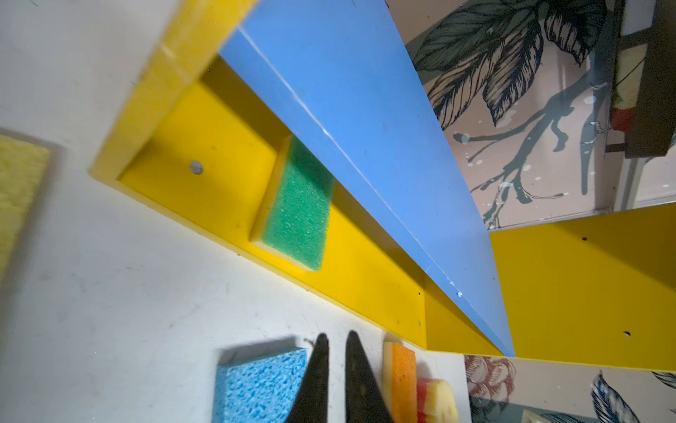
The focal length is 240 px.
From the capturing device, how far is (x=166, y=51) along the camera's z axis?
0.278 ft

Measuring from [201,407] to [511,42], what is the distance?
0.596 m

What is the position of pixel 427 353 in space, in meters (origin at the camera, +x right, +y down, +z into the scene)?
(0.177, 0.267, 0.462)

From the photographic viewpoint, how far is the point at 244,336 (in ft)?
0.621

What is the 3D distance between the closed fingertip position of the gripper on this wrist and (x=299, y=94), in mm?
97

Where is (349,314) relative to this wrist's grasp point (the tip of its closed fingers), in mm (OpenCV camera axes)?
(17, 77, 206)

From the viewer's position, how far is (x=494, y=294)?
1.135 ft

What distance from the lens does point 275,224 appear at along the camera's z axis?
200 mm

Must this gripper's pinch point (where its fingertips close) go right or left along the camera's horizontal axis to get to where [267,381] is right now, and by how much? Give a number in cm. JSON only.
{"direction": "left", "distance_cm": 5.2}

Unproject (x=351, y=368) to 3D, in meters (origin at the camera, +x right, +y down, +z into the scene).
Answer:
(0.005, 0.047, 0.074)

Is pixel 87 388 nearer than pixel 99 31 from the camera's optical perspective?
Yes

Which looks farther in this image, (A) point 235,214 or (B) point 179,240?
(A) point 235,214

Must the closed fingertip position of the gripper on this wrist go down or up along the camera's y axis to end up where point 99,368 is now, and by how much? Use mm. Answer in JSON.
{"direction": "down", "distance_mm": 29}

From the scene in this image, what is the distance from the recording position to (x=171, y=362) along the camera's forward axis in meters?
0.150

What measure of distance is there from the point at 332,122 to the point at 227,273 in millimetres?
144

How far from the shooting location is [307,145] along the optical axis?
0.119 m

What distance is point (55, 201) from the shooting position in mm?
127

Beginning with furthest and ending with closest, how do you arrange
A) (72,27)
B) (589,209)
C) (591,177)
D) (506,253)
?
(589,209) > (591,177) > (506,253) > (72,27)

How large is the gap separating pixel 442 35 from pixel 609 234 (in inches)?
15.49

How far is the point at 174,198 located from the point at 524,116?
2.067 feet

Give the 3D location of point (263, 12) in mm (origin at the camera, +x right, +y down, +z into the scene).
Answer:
(-28, -71, 93)

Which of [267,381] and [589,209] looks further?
[589,209]

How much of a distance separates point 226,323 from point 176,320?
35 millimetres

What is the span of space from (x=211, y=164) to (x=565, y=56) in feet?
1.894

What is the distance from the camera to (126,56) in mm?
169

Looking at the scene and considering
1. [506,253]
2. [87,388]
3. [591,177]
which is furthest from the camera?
[591,177]

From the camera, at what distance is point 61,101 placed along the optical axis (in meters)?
0.137
